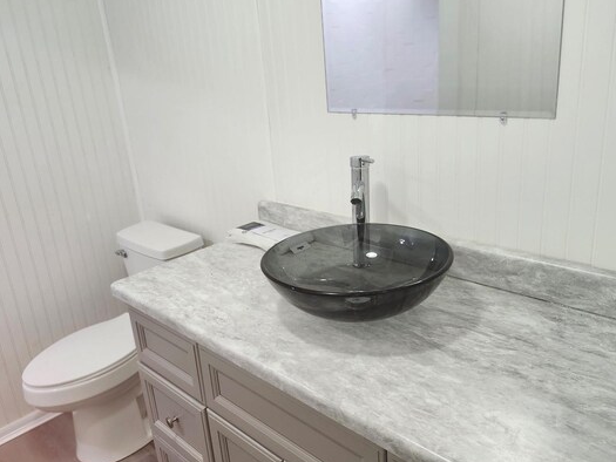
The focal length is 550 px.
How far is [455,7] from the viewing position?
1.19 m

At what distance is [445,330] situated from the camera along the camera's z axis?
3.71ft

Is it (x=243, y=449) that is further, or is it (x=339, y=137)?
(x=339, y=137)

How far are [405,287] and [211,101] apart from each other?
112 cm

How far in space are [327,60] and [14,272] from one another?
1516mm

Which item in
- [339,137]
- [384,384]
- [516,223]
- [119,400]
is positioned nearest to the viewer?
[384,384]

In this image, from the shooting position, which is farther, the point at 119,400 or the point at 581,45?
the point at 119,400

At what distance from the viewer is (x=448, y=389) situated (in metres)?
0.94

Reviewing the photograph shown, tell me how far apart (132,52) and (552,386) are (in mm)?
1896

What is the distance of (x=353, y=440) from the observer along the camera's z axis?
3.17ft

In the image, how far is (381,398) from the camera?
0.94 meters

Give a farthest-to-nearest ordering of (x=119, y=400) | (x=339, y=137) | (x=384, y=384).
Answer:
1. (x=119, y=400)
2. (x=339, y=137)
3. (x=384, y=384)

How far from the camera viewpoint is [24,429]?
2279 mm

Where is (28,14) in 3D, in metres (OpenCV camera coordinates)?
(-1.03, -0.80, 2.01)

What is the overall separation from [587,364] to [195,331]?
777mm

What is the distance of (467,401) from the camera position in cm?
91

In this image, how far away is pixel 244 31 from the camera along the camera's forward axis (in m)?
1.66

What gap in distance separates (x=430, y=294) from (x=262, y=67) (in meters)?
0.88

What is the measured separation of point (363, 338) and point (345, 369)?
117 mm

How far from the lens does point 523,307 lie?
1192 mm

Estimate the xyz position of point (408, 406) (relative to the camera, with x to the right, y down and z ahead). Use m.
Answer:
(0.17, 0.29, 0.91)

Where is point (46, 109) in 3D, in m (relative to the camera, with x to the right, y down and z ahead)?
(-1.02, -0.47, 2.12)

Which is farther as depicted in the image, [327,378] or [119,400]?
[119,400]
